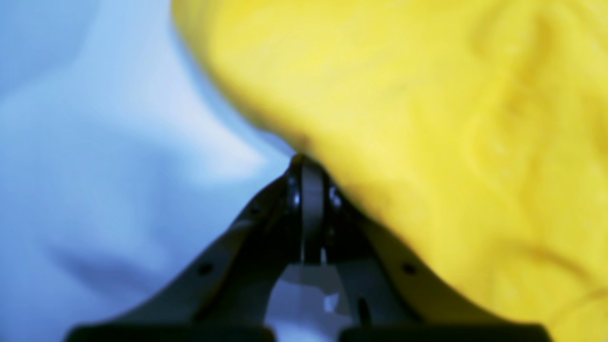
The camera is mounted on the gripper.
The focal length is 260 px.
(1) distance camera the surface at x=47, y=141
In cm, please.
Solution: 15.9
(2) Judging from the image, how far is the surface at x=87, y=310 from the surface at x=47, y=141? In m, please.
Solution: 0.112
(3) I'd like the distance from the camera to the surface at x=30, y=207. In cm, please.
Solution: 17.1
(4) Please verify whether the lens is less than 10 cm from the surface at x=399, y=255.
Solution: Yes.
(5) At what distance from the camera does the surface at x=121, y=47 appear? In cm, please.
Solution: 13.4
